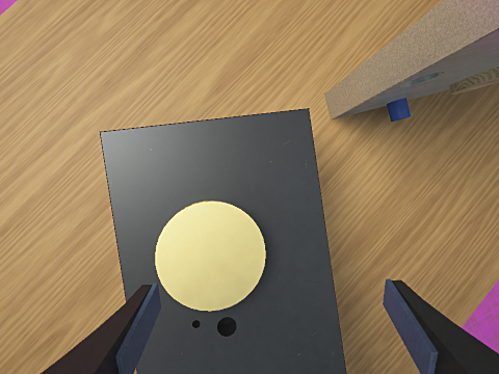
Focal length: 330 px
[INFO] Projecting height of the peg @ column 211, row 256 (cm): 1.2 cm
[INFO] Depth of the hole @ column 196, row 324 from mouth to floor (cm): 0.7 cm
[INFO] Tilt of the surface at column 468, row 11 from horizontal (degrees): 90 deg
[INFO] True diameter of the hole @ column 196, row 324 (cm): 0.4 cm
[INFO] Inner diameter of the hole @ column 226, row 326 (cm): 1.0 cm
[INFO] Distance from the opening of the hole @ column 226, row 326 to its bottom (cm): 1.6 cm
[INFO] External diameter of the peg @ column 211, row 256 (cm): 5.4 cm
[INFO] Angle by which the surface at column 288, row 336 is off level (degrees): 0 deg
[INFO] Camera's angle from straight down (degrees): 8 deg
